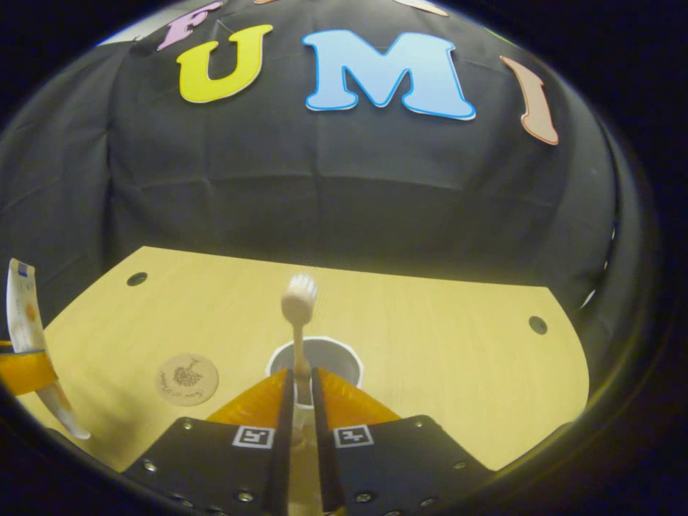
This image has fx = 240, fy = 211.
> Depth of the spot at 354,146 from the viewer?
0.450 m
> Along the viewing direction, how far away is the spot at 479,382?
0.234 m
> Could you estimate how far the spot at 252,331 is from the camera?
0.301 m
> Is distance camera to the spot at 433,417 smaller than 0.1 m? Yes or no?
no
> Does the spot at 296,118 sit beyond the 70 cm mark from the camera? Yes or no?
no
